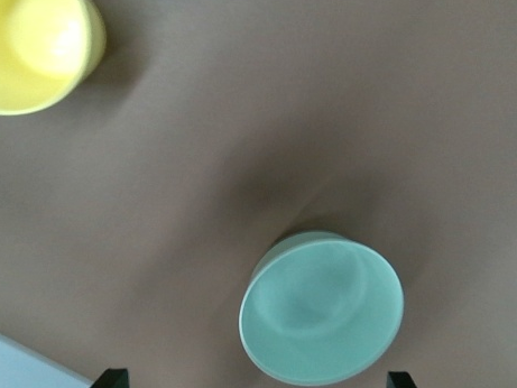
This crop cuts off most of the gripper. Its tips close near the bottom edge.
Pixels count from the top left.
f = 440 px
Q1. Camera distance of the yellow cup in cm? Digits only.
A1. 23.8

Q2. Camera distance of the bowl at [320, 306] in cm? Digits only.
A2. 34.7

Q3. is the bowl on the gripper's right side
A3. Yep

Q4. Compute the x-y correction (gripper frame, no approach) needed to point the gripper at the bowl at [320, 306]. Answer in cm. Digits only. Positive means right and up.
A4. (3.6, -2.7)

